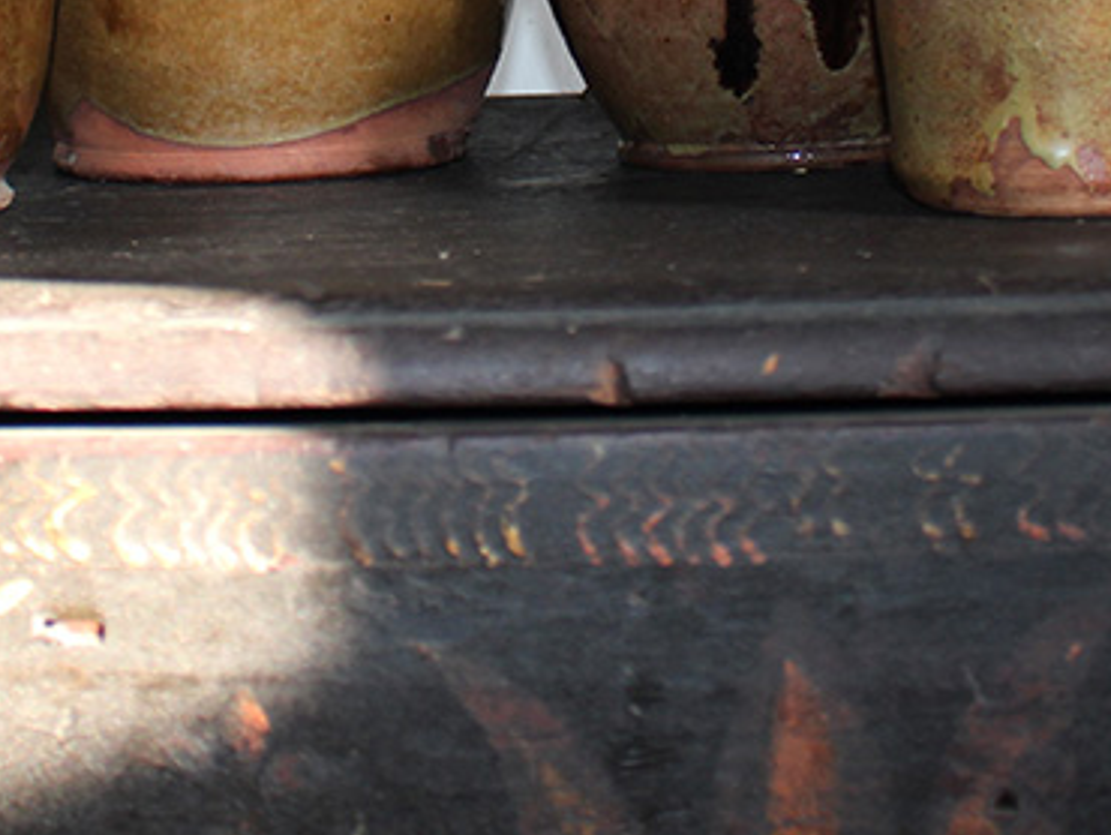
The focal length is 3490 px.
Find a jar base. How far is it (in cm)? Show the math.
Location: (277, 160)
Opposite edges: (52, 157), (472, 124)
Size in pixels = √((472 − 52)² + (157 − 124)²) = 421 px
Physical size ≈ 14.2 cm
Distance = focal length × physical size / size in pixels = 3490 × 14.2 / 421 = 117.7 cm
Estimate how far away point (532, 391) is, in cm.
93.6
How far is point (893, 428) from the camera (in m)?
0.931
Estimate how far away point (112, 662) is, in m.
0.945
